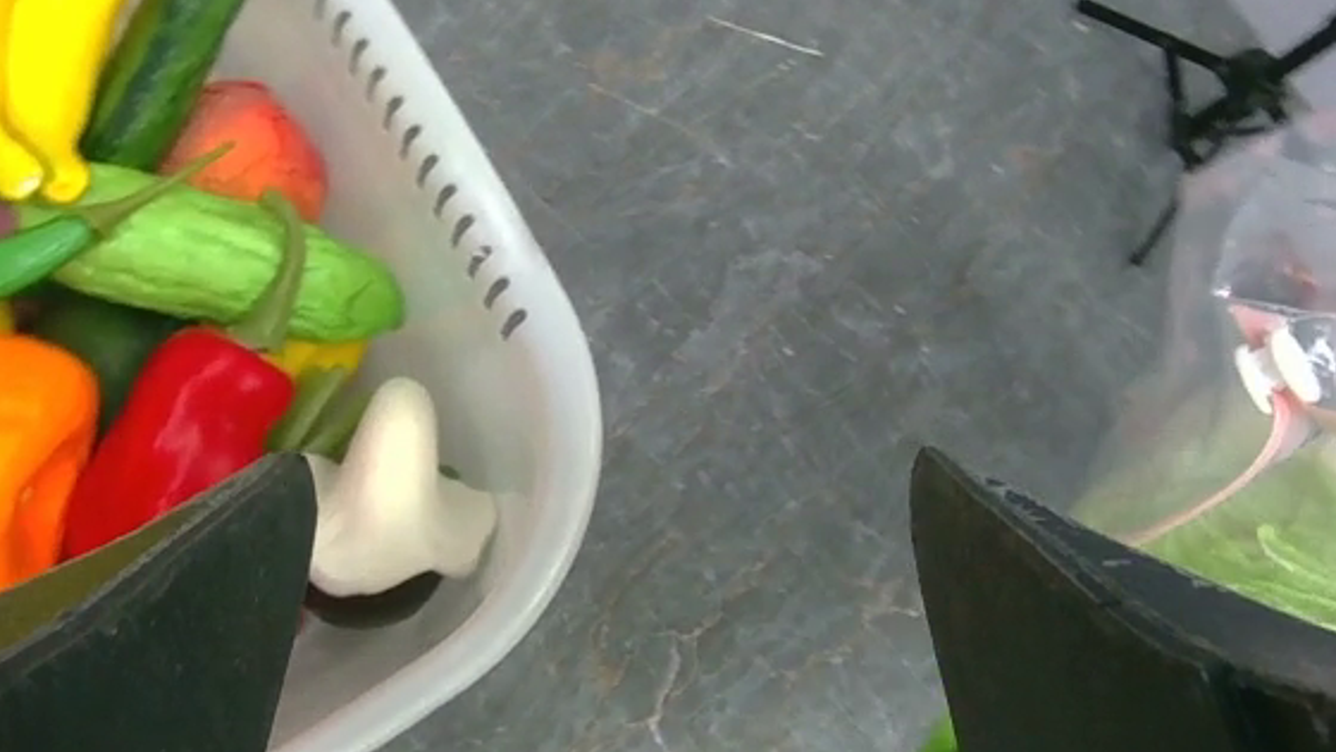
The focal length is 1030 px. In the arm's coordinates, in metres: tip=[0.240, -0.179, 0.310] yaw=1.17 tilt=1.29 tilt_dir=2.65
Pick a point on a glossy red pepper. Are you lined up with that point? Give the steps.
Glossy red pepper: at (208, 395)
Where the gripper would land if it went straight down: (438, 629)
Error right in the picture ≈ -0.076 m
Error up in the picture ≈ 0.063 m
Picture right, in the arm's axes = (cos(yaw), sin(yaw)) = (cos(1.17), sin(1.17)) = (0.390, 0.921)
Picture up, in the arm's axes = (-sin(yaw), cos(yaw)) = (-0.921, 0.390)
Move = error right × picture right + error up × picture up = -0.076 × (0.390, 0.921) + 0.063 × (-0.921, 0.390) = (-0.088, -0.045) m
New position = tip + move = (0.240, -0.179) + (-0.088, -0.045) = (0.152, -0.224) m
Length of the move = √((-0.088)² + (-0.045)²) = 0.099 m
Lined up (within 0.02 m)? 0.099 ≥ 0.02, so no
